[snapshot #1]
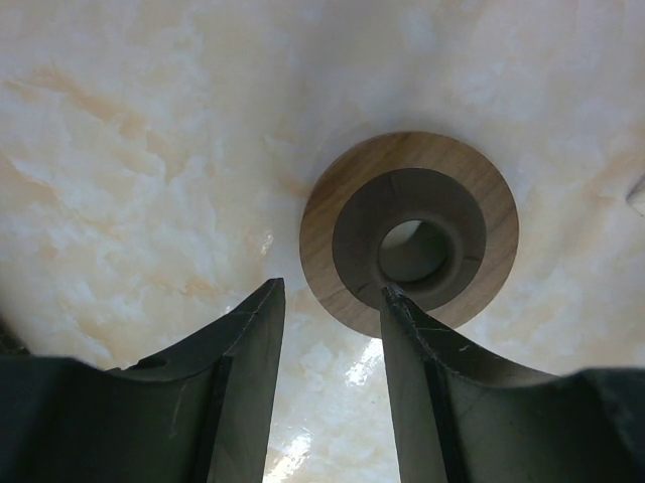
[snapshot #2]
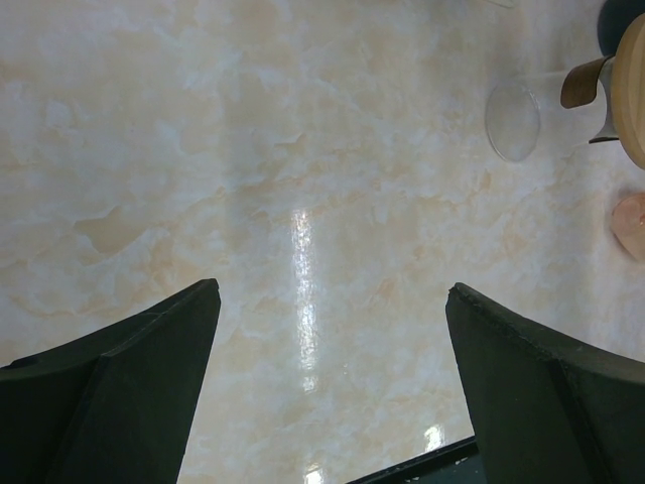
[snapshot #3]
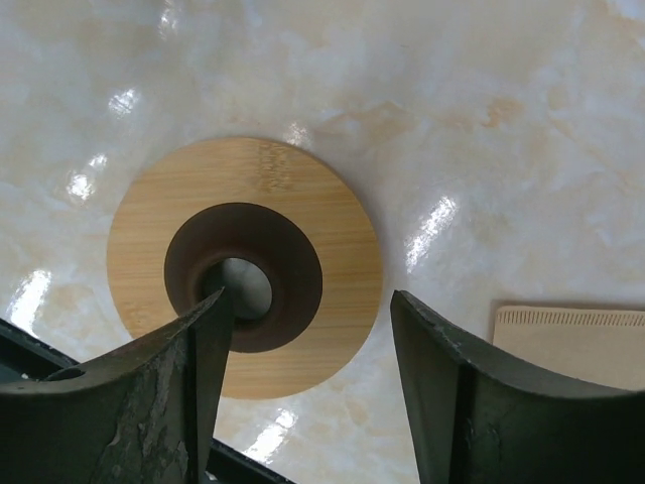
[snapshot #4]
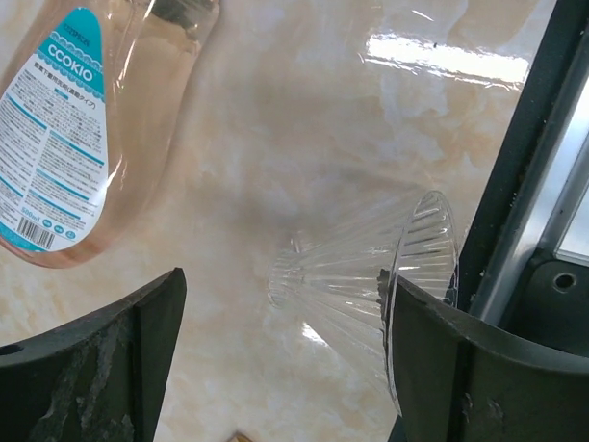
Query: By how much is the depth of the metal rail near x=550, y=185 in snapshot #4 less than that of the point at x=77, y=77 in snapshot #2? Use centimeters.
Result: 7.2cm.
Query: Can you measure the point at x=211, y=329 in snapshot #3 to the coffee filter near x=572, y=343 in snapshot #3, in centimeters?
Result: 16.3cm.
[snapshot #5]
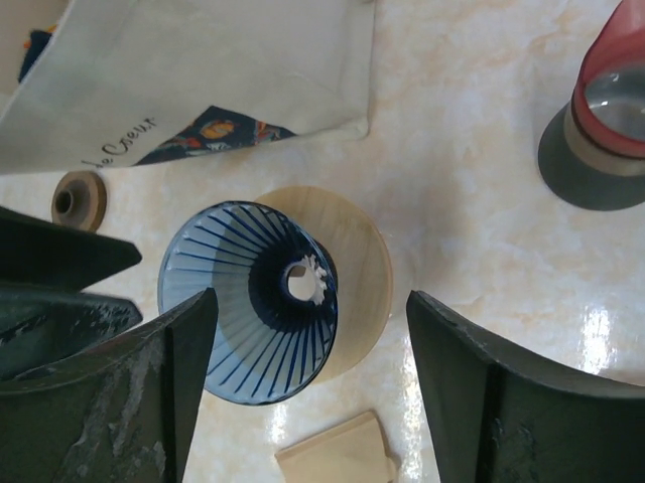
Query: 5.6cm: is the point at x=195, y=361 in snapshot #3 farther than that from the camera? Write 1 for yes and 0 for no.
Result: 1
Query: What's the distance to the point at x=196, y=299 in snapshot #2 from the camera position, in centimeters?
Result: 12.7cm.
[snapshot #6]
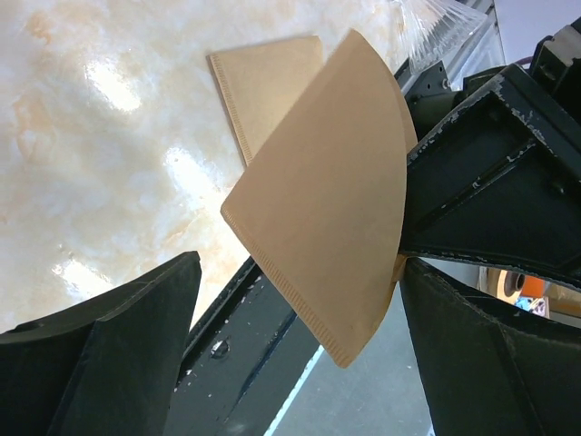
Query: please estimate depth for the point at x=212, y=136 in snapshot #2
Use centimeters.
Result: 28.9cm.
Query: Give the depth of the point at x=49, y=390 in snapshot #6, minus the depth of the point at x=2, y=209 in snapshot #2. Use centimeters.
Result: -17.6cm.
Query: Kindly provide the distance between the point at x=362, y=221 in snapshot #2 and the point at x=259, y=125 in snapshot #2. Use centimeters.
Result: 11.9cm.
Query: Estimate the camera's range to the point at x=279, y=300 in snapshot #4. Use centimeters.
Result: 22.7cm.
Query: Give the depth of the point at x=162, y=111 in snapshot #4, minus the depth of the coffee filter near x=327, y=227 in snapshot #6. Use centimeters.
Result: 3.2cm.
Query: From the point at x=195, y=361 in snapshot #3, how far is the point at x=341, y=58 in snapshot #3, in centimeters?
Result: 12.4cm.
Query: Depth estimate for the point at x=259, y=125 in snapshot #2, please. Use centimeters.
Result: 30.4cm.
